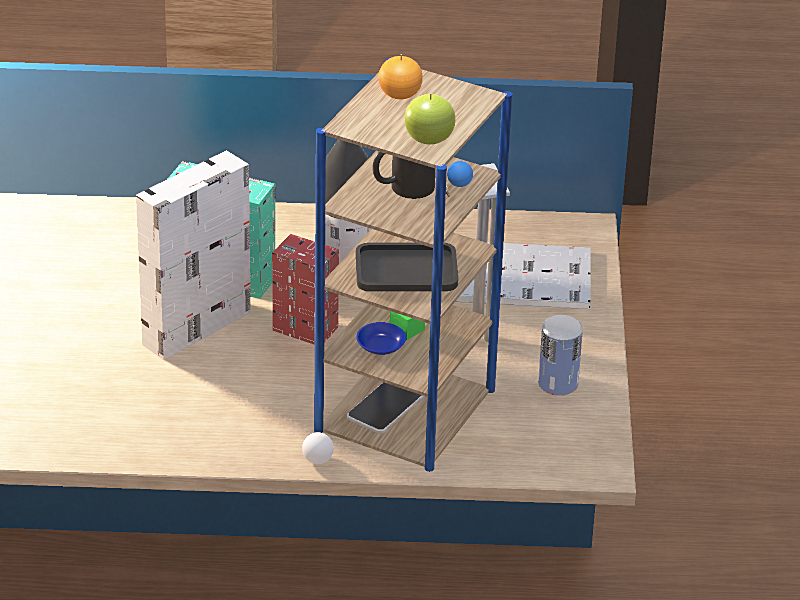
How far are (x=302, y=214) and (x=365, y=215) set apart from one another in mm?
761

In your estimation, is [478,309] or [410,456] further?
[478,309]

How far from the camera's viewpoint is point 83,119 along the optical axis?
468.2 centimetres

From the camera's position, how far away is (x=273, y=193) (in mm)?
4478

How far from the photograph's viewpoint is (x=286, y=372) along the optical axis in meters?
4.384

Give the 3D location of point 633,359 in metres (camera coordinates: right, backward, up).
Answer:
(0.504, -5.744, -0.128)

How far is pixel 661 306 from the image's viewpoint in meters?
5.900

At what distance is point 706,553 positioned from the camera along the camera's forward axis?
5250 mm

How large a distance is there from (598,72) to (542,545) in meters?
1.640

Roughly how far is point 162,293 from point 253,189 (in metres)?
0.262

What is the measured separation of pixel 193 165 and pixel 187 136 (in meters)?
0.197

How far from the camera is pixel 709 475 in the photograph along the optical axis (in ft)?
17.850

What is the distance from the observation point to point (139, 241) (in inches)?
169.42

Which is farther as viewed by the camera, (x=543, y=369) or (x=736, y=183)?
(x=736, y=183)

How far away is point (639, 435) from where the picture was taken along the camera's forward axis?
5538 mm

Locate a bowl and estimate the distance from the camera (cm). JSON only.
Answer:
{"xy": [381, 338], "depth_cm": 421.5}

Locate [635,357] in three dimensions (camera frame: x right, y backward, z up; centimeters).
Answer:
(50.8, -575.0, -12.4)

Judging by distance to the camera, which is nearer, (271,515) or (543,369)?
(543,369)
